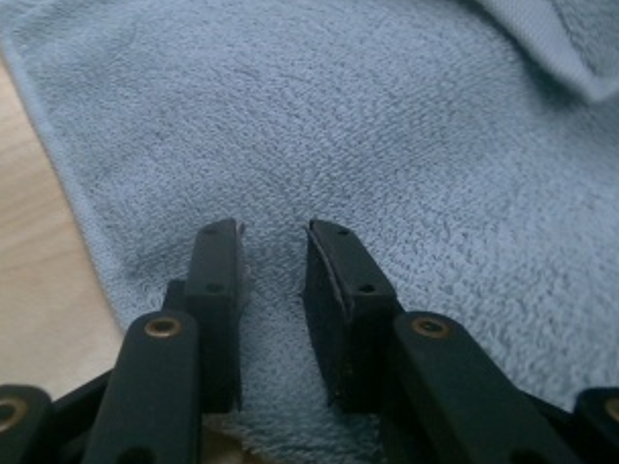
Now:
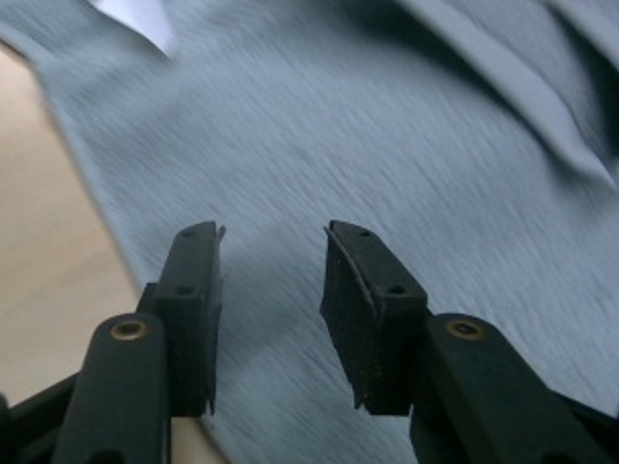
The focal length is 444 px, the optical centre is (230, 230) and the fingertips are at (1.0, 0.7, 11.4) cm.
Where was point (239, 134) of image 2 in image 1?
[185, 55]
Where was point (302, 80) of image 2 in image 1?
out of view
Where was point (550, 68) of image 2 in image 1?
out of view
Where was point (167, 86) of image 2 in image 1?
[113, 12]
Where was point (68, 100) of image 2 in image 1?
[13, 36]
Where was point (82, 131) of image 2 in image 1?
[31, 68]
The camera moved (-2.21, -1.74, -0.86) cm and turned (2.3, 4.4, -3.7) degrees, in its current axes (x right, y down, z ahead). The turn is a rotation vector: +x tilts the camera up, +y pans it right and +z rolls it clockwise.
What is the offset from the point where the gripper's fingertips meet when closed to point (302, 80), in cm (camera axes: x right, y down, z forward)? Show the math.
Match in image 1: out of view, so can't triangulate
Depth ~ 16.6 cm
Right of the camera = (x - centre x) * depth / focal length = (302 - 230) * 16.6 / 444 = 2.7 cm
Down from the camera = (y - centre y) * depth / focal length = (80 - 230) * 16.6 / 444 = -5.6 cm
From the fingertips = (right, down, depth) - fingertips = (2.7, -5.6, 16.6) - (1.0, 0.7, 11.4) = (1.7, -6.3, 5.2) cm
Between the fingers? no
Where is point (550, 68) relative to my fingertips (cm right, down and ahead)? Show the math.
Match in image 1: out of view, so can't triangulate
Depth ~ 19.1 cm
Right of the camera ~ 14.0 cm
Down from the camera ~ -7.1 cm
From the fingertips = (right, down, depth) - fingertips = (14.0, -7.1, 19.1) - (1.0, 0.7, 11.4) = (13.0, -7.8, 7.7) cm
Between the fingers? no
